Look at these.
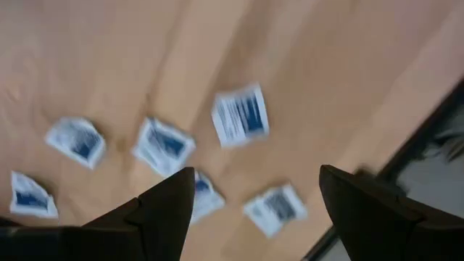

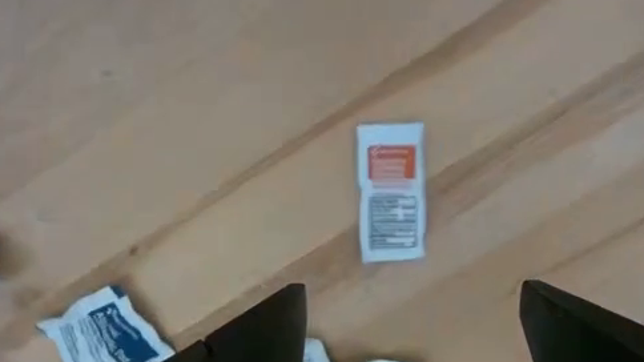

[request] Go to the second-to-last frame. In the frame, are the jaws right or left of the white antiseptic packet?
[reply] right
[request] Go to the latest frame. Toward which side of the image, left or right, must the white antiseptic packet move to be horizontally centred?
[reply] right
